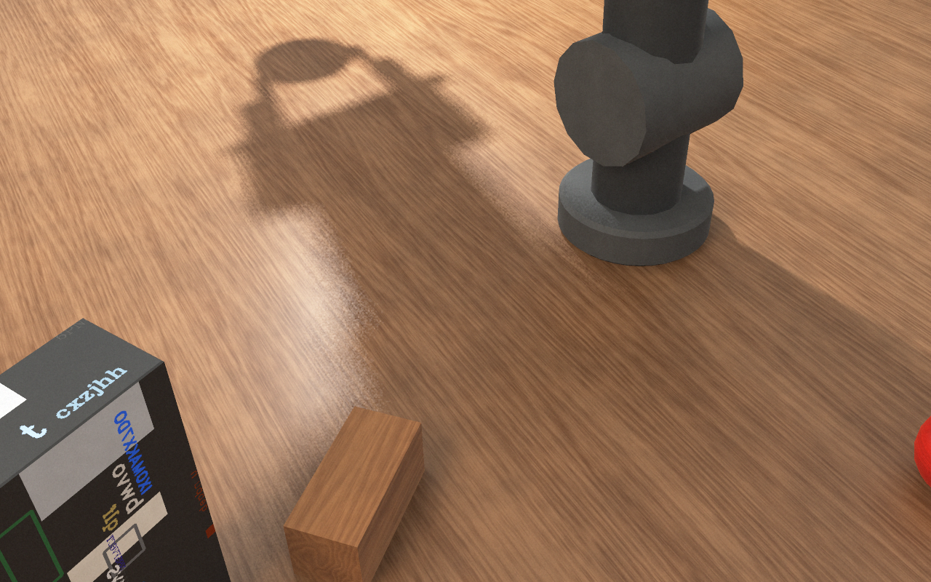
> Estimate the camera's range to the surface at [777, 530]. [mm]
Approx. 588 mm
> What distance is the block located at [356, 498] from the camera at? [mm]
Approx. 556 mm
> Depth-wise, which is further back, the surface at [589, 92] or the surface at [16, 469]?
The surface at [589, 92]
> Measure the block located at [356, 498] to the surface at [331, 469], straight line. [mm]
Approx. 28 mm
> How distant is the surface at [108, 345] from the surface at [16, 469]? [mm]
Approx. 75 mm
